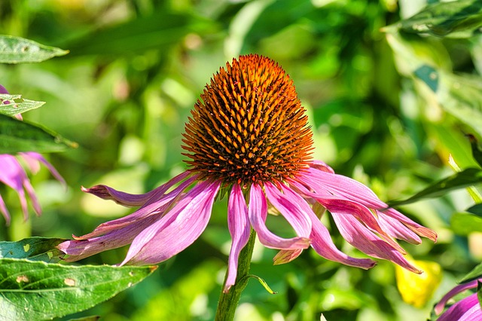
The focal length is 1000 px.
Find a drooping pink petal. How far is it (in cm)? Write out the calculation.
Location: (140, 212)
Edge pixels: (75, 239), (194, 178)
Size in pixels = sqrt((194 - 75)^2 + (239 - 178)^2) = 134 px
Real size ≈ 3.5 cm
Depth = focal length * real size / size in pixels = 1000 * 3.5 / 134 = 26.1 cm
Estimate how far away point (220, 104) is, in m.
0.294
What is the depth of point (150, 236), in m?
0.248
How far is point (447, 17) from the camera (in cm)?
27.8
